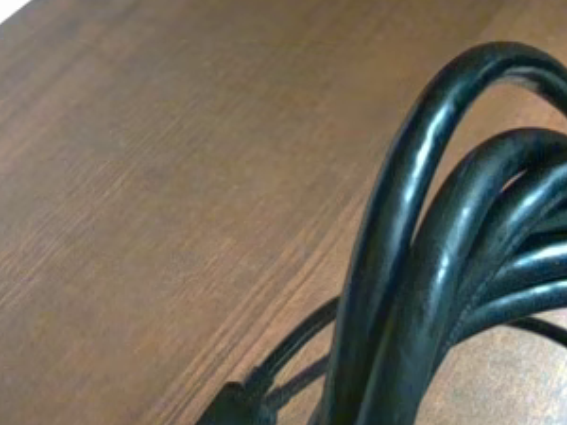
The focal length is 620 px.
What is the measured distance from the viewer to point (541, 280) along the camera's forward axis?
0.085 meters

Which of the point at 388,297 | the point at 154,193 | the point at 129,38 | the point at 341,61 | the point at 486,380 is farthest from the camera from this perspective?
the point at 129,38

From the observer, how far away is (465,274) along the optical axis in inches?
2.89

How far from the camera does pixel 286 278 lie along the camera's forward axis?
0.437m

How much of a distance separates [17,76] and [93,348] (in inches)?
11.89

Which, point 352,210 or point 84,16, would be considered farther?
point 84,16

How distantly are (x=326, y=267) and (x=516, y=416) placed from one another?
163mm

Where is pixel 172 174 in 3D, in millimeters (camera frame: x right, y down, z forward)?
(-87, -29, 506)

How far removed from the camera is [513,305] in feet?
0.277

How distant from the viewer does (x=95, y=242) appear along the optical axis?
474 millimetres

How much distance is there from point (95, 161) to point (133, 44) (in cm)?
14.5

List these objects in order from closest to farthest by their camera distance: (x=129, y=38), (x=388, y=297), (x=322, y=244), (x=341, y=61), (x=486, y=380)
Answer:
(x=388, y=297) < (x=486, y=380) < (x=322, y=244) < (x=341, y=61) < (x=129, y=38)

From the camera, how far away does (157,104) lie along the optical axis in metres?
0.556

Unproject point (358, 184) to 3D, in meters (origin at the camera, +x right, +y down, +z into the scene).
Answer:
(0.060, -0.022, 0.481)

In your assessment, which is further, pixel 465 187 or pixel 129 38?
pixel 129 38

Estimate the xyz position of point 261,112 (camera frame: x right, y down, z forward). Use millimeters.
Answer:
(-17, -85, 539)

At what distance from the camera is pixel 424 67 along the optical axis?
1.811ft

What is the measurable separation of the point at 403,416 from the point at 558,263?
0.034m

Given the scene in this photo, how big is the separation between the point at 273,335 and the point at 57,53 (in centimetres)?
36.8

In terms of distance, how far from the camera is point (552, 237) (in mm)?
85

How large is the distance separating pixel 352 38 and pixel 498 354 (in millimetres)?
331

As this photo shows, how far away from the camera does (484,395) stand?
0.371 metres
